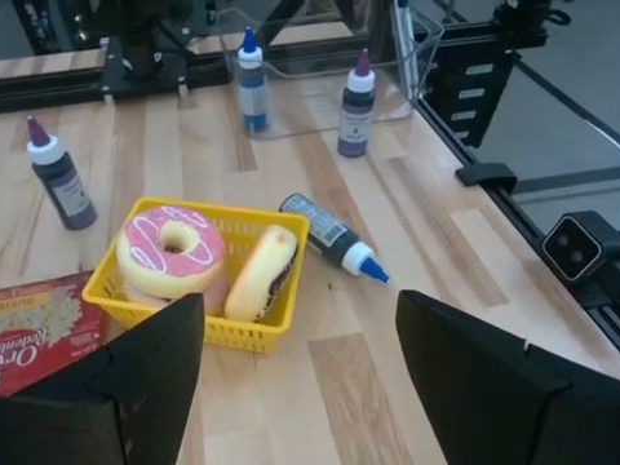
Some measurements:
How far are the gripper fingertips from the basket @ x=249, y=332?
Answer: 187 mm
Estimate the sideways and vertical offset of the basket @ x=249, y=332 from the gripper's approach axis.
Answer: left by 23 mm, then down by 105 mm
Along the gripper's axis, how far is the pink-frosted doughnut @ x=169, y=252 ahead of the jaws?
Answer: 214 mm
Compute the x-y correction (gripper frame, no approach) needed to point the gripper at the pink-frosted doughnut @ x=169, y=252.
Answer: left by 89 mm, then down by 71 mm
